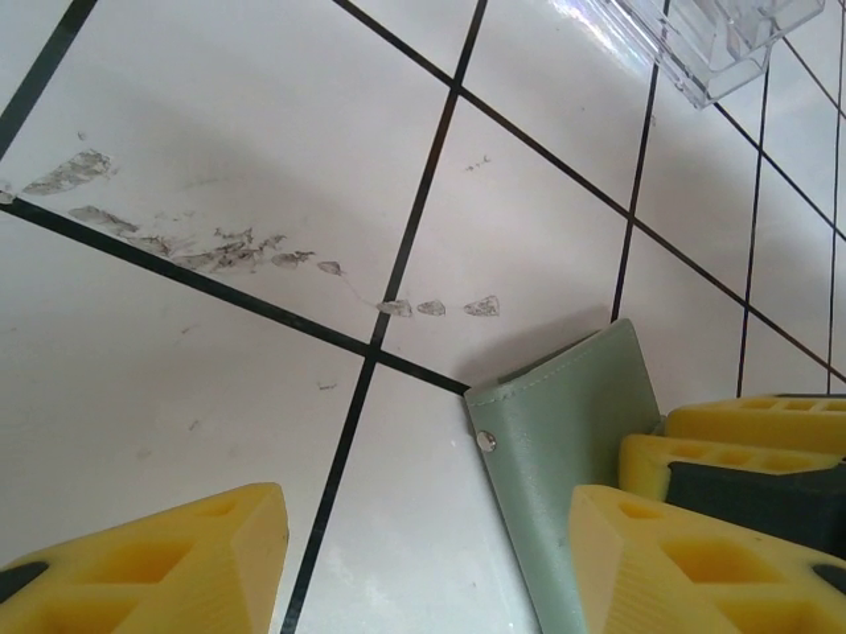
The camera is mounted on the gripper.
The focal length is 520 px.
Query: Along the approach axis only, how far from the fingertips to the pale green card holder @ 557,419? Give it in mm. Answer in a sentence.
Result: The forward offset of the pale green card holder @ 557,419 from the gripper's fingertips along the gripper's axis is 65 millimetres.
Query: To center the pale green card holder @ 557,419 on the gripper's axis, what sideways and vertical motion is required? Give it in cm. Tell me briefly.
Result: Go 4.1 centimetres to the right and 2.9 centimetres down.
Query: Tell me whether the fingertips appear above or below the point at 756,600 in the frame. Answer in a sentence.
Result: The fingertips appear above the point at 756,600 in the frame.
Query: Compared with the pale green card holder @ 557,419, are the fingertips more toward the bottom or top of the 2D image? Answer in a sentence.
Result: The fingertips are closer to the bottom edge than the pale green card holder @ 557,419.
